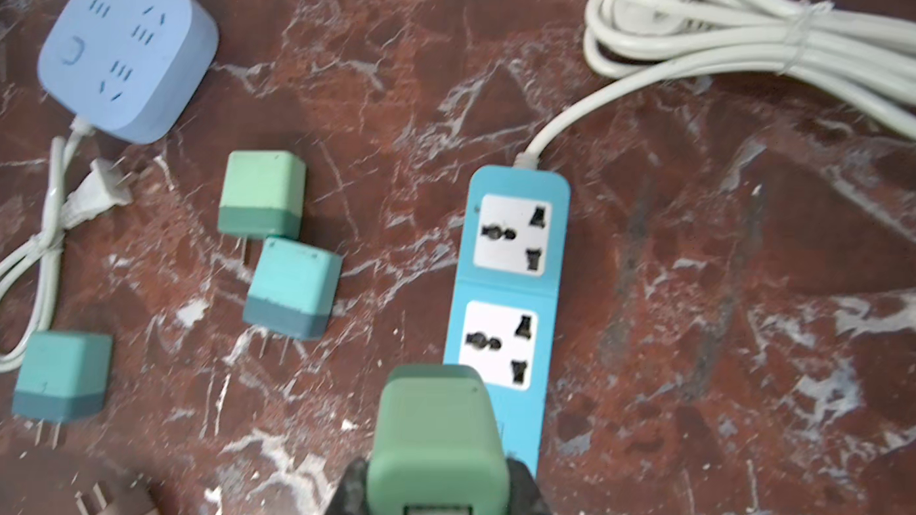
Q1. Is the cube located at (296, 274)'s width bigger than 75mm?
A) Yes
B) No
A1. B) No

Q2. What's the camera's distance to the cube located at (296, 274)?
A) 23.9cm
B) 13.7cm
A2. A) 23.9cm

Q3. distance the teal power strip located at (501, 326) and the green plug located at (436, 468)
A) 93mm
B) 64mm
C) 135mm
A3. C) 135mm

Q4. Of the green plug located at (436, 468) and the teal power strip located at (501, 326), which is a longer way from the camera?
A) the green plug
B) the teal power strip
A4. B) the teal power strip

